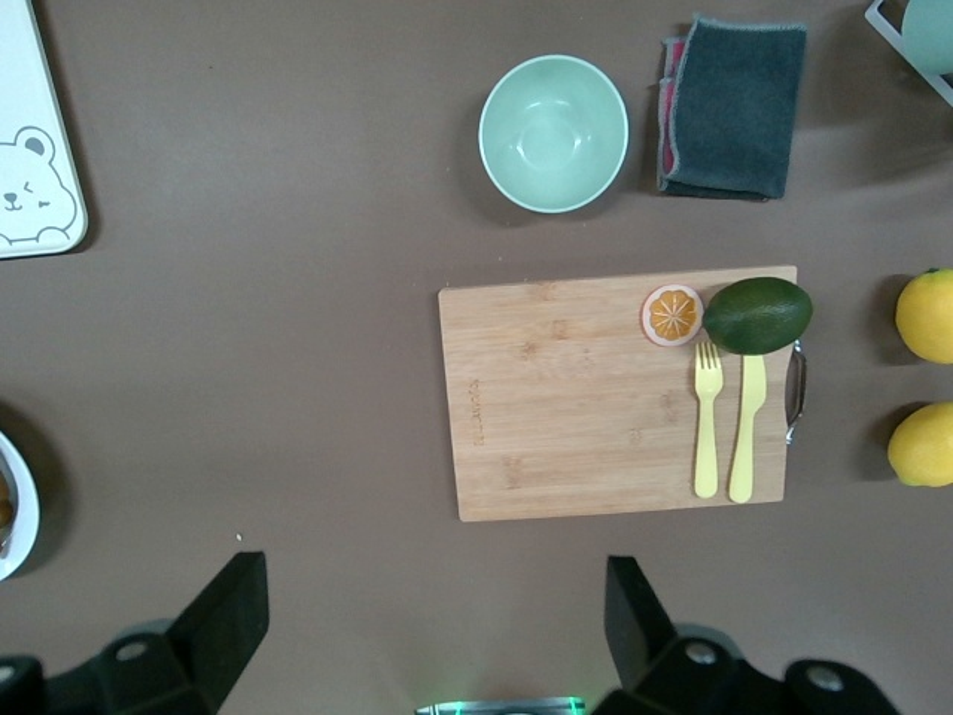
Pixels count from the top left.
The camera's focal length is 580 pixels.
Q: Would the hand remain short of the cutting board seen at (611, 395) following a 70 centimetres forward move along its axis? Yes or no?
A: no
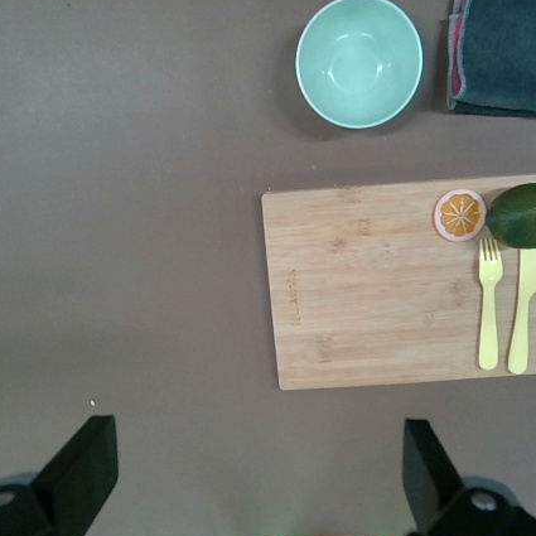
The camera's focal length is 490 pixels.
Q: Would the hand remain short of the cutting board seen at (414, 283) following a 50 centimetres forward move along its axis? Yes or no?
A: no
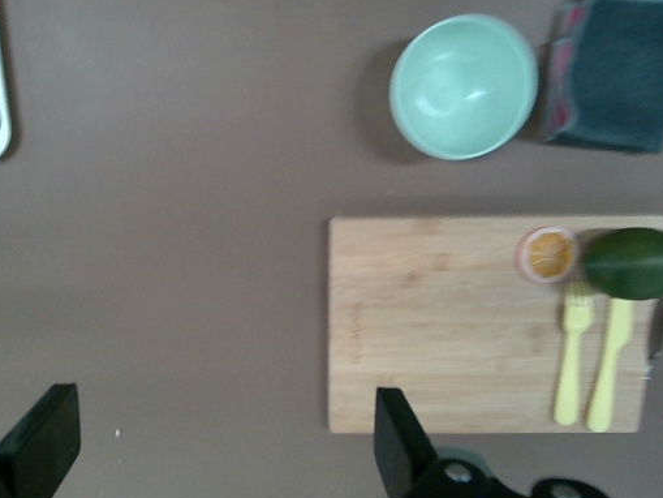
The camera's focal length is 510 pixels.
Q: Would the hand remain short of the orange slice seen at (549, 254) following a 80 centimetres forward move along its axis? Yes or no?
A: no
